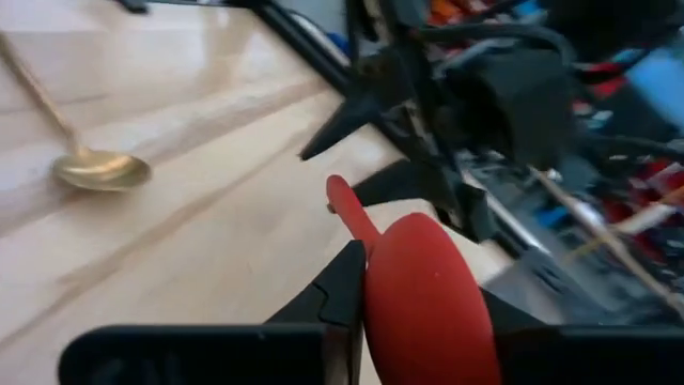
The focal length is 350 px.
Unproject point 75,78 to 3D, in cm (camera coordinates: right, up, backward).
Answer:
(-20.5, 8.9, -26.1)

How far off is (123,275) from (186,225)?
0.054 m

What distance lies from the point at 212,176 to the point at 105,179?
0.279 ft

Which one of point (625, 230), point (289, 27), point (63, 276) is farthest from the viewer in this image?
point (625, 230)

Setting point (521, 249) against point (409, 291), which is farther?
point (521, 249)

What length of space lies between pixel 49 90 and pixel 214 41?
224 mm

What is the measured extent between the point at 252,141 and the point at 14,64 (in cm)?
17.9

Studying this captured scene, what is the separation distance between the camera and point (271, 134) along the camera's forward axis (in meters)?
0.377

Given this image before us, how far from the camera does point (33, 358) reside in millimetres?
154

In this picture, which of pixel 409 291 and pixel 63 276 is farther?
pixel 63 276

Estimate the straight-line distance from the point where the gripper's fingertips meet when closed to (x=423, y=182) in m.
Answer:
0.127

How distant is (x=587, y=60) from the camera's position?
19.4 cm

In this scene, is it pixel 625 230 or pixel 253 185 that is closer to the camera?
pixel 253 185

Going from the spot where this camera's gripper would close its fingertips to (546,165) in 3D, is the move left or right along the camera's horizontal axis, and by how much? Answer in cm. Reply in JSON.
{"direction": "right", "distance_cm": 9.6}

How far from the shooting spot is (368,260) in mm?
91

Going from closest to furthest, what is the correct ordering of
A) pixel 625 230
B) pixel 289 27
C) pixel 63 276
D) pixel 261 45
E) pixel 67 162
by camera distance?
1. pixel 63 276
2. pixel 67 162
3. pixel 261 45
4. pixel 289 27
5. pixel 625 230

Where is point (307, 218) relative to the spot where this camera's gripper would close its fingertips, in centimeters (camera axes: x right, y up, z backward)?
(-4.5, -0.4, -21.6)

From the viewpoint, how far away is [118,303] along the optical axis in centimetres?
18.7

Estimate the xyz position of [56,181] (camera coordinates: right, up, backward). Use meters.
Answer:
(-0.174, 0.008, -0.206)

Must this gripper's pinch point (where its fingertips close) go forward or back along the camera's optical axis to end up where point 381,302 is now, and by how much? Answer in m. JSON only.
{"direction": "back", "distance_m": 0.036}

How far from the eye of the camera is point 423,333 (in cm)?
6.3

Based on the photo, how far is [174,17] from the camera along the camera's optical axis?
403 mm

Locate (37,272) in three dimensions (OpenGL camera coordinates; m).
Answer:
(-0.155, -0.039, -0.174)

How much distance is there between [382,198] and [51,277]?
0.188 metres

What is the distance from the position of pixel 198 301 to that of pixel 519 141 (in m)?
0.207

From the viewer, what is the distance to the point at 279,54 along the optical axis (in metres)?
0.522

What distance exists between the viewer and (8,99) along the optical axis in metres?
0.219
